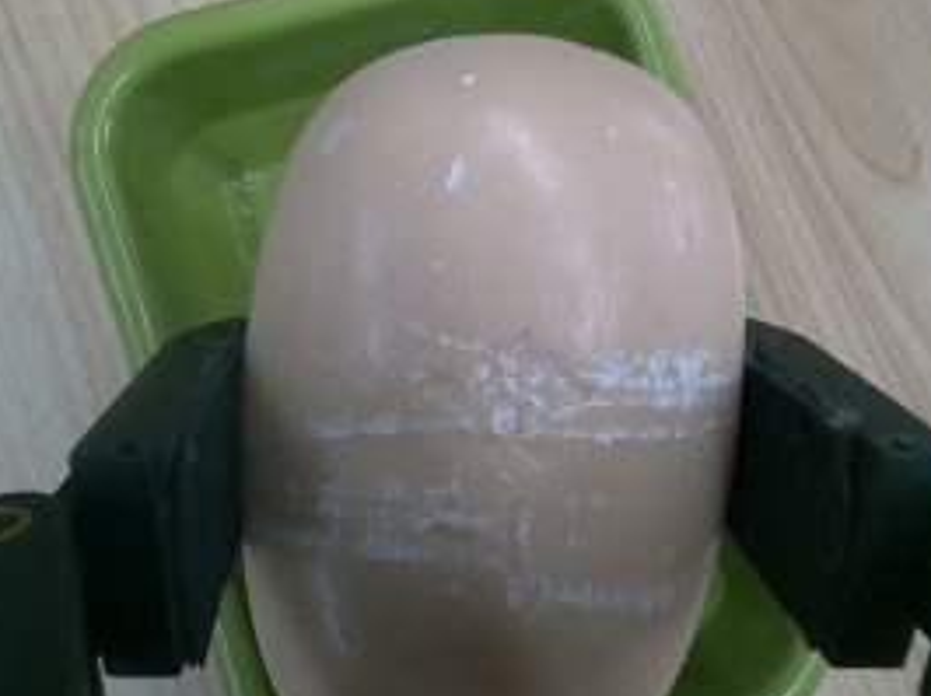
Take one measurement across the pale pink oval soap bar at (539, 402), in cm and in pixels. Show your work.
Physical size ≈ 5.5 cm
Opposite edges: (246, 402), (736, 402)
Size in the image = 736 - 246 = 490 px
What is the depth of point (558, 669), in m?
0.081
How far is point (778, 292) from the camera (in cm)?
15.3
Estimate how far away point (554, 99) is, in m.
0.081
